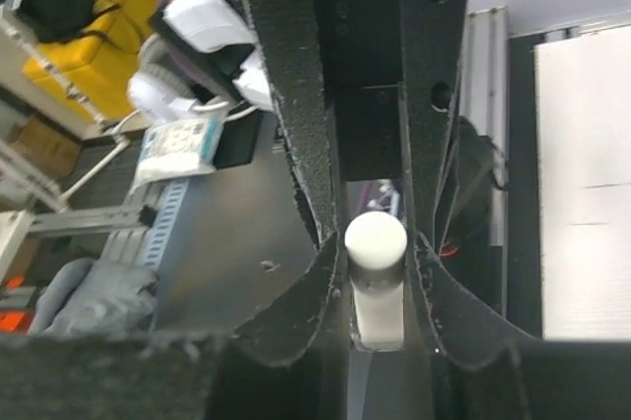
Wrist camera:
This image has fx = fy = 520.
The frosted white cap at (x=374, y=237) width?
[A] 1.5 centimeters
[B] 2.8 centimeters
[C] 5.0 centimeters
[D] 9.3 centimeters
A
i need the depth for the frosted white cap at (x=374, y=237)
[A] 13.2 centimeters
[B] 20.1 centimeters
A
